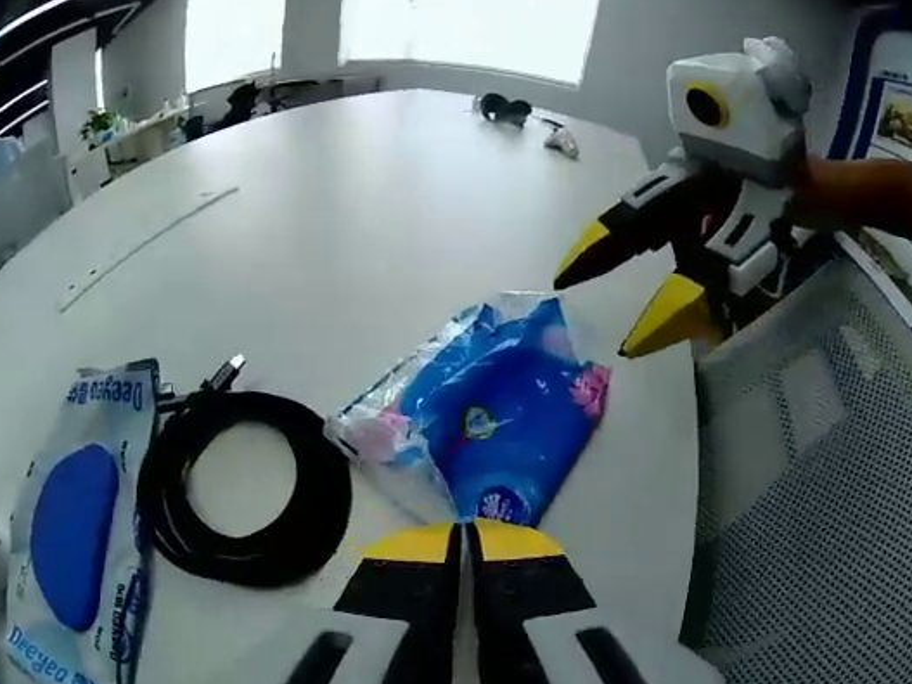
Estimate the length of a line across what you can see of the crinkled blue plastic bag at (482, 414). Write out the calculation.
Physical size ≈ 9.7 cm
Edge pixels: (425, 345), (551, 498)
Size in pixels = √((551 - 425)² + (498 - 345)²) = 198 px
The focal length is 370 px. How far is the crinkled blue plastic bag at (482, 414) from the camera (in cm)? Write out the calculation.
Depth = focal length · physical size / size in pixels = 370 · 9.7 / 198 = 18.1 cm
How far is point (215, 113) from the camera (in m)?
1.691
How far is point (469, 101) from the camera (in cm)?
117.5
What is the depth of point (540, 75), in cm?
163.5
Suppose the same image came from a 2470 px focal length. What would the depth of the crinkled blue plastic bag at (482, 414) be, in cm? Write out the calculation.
Depth = focal length · physical size / size in pixels = 2470 · 9.7 / 198 = 121.0 cm
